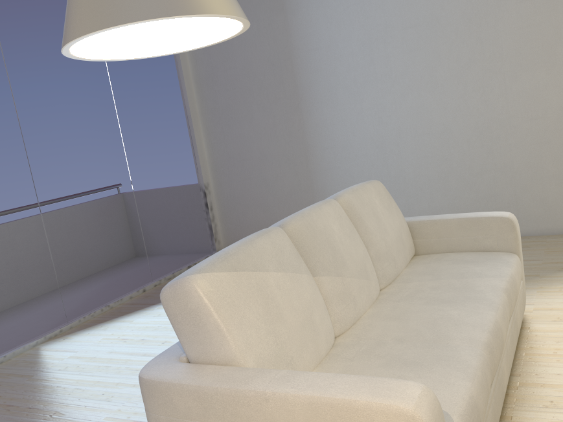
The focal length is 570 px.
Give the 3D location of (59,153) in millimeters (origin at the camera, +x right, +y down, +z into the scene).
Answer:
(-1683, -439, 4383)

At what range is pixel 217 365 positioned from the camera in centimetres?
170

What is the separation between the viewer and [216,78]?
5.76 m

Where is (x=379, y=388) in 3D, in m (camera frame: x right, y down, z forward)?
(0.24, 0.43, 1.38)

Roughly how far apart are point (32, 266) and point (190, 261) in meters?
1.82

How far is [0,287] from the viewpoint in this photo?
3.85 metres

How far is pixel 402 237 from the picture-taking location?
10.1 feet

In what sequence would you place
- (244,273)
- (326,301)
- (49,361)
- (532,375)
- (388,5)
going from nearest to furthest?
(244,273) → (326,301) → (532,375) → (49,361) → (388,5)

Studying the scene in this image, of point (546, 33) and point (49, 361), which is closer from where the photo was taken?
point (49, 361)

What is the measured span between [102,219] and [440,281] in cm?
300

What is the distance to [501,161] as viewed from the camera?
472 cm

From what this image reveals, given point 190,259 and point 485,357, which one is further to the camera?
point 190,259

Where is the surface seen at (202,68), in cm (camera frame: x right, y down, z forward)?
(-79, -143, 581)

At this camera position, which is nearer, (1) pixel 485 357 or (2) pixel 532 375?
(1) pixel 485 357

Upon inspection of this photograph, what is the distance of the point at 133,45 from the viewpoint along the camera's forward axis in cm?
54

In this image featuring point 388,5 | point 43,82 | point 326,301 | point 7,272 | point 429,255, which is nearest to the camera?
point 326,301

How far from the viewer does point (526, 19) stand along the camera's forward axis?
14.5 feet

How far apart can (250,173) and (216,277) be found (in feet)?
13.5

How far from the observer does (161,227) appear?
5348 millimetres

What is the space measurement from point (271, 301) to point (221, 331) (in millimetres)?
257

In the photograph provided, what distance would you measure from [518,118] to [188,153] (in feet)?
10.1

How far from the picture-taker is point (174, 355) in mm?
1805

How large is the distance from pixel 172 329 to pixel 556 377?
2.41m
